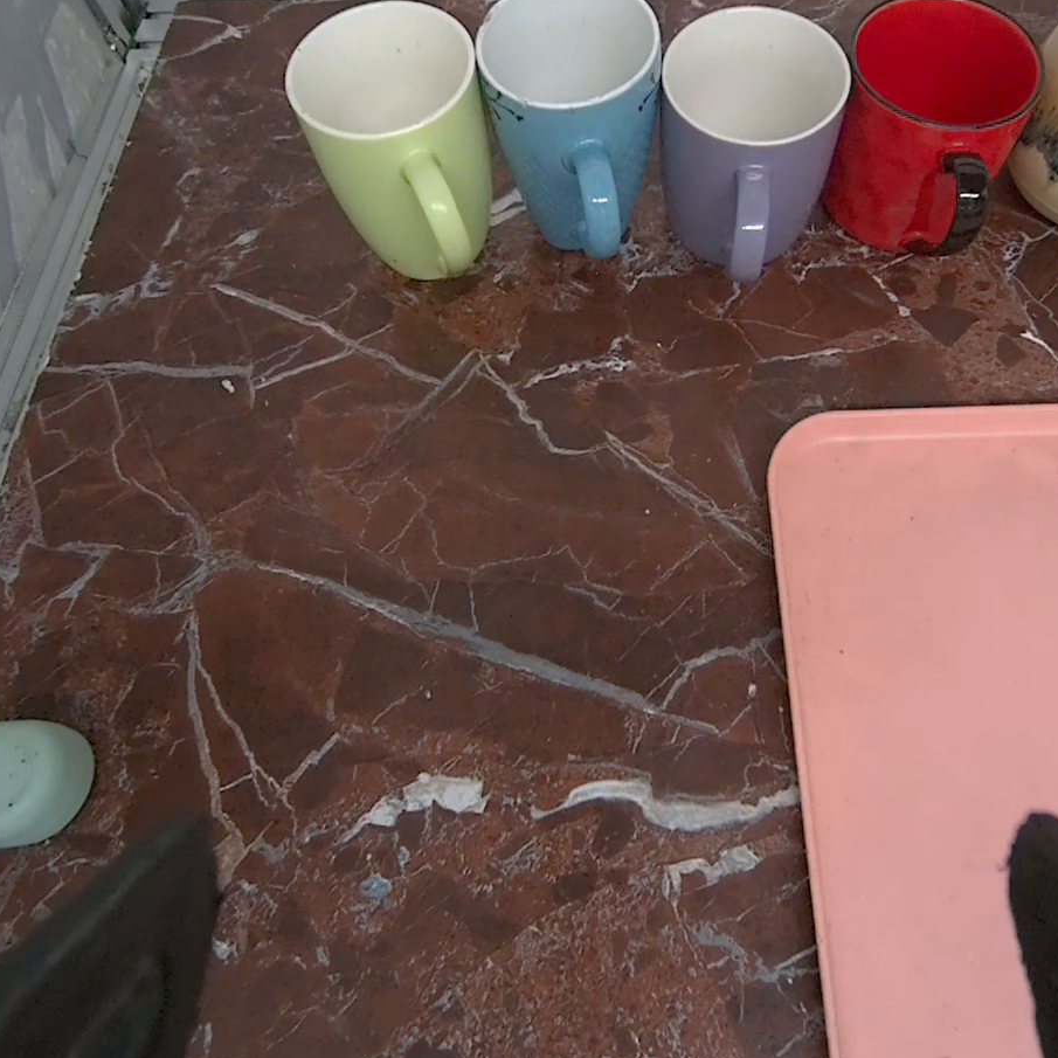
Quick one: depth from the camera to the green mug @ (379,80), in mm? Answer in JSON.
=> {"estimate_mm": 379}
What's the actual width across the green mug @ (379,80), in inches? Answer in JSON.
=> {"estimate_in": 2.9}
